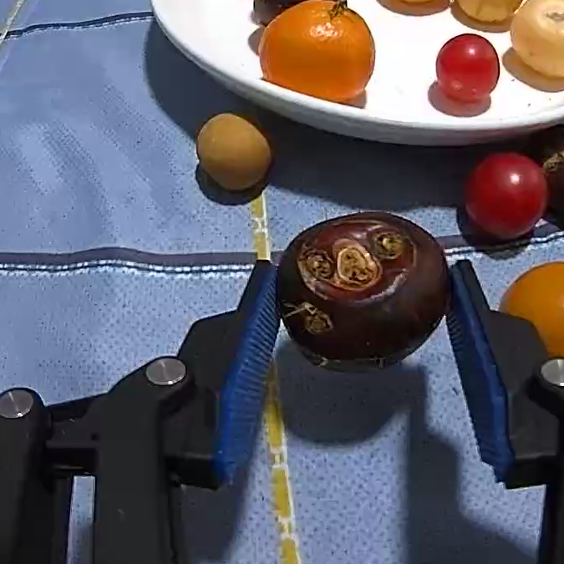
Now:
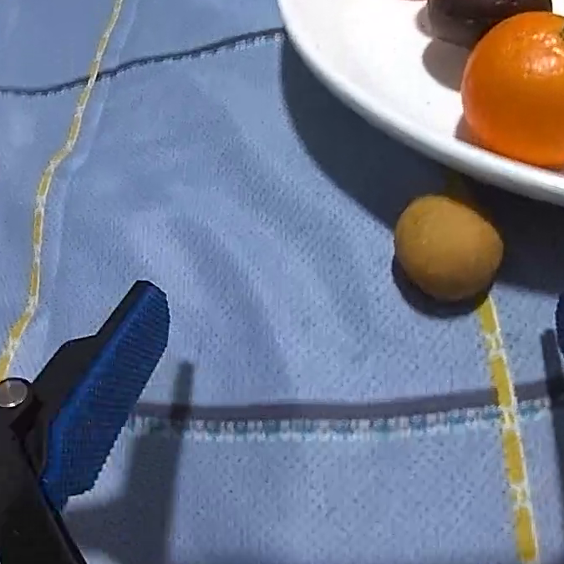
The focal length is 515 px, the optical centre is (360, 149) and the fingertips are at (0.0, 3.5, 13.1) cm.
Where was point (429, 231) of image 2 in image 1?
[218, 136]
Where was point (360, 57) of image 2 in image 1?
[205, 32]
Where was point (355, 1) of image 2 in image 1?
out of view
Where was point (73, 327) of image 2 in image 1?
out of view
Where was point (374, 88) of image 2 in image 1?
[208, 48]
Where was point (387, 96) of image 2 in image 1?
[216, 54]
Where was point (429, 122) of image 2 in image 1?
[241, 70]
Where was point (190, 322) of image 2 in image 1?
[49, 200]
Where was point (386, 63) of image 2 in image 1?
[223, 37]
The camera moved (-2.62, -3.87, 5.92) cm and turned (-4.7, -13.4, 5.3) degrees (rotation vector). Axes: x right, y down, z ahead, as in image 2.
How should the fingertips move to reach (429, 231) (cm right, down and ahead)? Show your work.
In image 1: (218, 136)
Lens distortion: small
Without the rotation = (218, 136) rotated by (4.7, 13.4, -5.3) degrees = (339, 102)
Parallax in y = 102 - 231 = -129 px
Pixels from centre = 102 - 149 = -47 px
Depth = (focal length * move down - pixels from centre * move ahead) / parallax = (515 * (-3.87) - (-47) * 5.92) / (-129) = (-1993.05 - (-278.24)) / (-129) = -1714.81 / (-129) = 13.3 cm
Right of the camera = (x - centre x) * depth / focal length = (429 - 360) * 13.3 / 515 = 1.8 cm
Down from the camera = (y - centre y) * depth / focal length = (231 - 149) * 13.3 / 515 = 2.1 cm
Offset = (right, down, depth) - fingertips = (1.8, 2.1, 13.3) - (0.0, 3.5, 13.1) = (1.8, -1.4, 0.2) cm
Would closing now pinch that exact spot? maybe
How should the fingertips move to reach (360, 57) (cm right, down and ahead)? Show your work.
In image 1: (205, 32)
Lens distortion: too large to triangulate
Depth ~ 18.2 cm
Right of the camera = (x - centre x) * depth / focal length = (360 - 360) * 18.2 / 515 = 0.0 cm
Down from the camera = (y - centre y) * depth / focal length = (57 - 149) * 18.2 / 515 = -3.3 cm
Offset = (right, down, depth) - fingertips = (0.0, -3.3, 18.2) - (0.0, 3.5, 13.1) = (0.0, -6.8, 5.1) cm
Would closing now pinch that exact spot? no
